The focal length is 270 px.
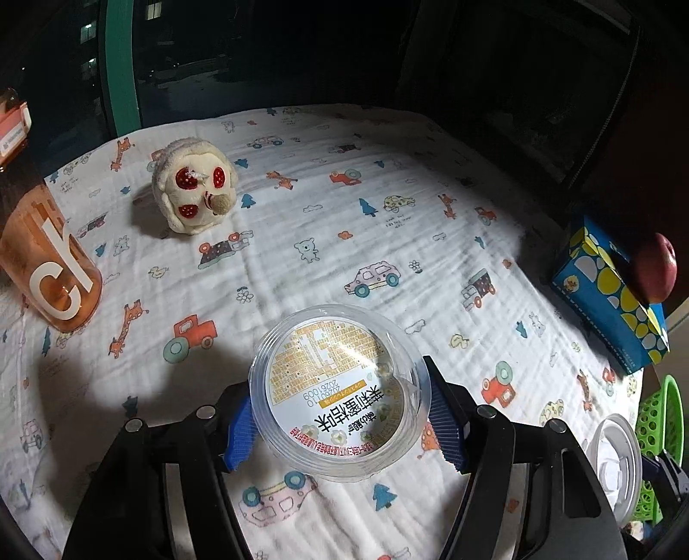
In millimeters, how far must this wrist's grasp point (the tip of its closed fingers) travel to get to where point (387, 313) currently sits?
84

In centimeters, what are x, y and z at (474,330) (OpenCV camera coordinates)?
(11.3, 3.2, 20.9)

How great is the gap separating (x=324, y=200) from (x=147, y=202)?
21.4 cm

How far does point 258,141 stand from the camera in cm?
33.5

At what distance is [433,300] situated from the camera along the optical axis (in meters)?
0.220

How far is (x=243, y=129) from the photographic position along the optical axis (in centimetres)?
33.2

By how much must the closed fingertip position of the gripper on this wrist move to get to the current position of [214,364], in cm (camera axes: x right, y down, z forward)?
(-8.8, 1.3, 3.0)

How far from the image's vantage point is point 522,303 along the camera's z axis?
23.7 cm

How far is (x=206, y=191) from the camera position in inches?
7.18

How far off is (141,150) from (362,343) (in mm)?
380

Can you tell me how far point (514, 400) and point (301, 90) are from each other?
21.77 inches

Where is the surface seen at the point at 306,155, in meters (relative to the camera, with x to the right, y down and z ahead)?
(-0.051, -0.191, 0.330)

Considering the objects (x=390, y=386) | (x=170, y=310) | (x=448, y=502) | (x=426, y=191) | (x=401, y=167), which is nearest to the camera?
(x=390, y=386)

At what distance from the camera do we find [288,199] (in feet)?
0.871

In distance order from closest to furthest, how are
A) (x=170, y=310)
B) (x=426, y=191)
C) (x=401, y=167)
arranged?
(x=170, y=310)
(x=426, y=191)
(x=401, y=167)

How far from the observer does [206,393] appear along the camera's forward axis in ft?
0.486

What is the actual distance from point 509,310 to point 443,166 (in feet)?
0.903

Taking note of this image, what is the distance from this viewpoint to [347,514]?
119 millimetres

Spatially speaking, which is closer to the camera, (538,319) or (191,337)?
(191,337)

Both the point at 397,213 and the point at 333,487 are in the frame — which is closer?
the point at 333,487

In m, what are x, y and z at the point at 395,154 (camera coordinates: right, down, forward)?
(0.082, -0.220, 0.374)

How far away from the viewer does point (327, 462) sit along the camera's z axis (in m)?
0.076

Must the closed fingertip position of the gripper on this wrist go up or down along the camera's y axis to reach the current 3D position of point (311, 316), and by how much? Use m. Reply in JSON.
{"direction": "up", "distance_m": 0.025}

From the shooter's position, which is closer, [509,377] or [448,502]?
[448,502]

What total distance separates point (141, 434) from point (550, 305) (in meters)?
0.359

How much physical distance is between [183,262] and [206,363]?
0.097 m

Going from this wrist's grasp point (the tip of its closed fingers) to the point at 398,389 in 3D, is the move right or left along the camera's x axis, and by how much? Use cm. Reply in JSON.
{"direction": "right", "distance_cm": 2.1}
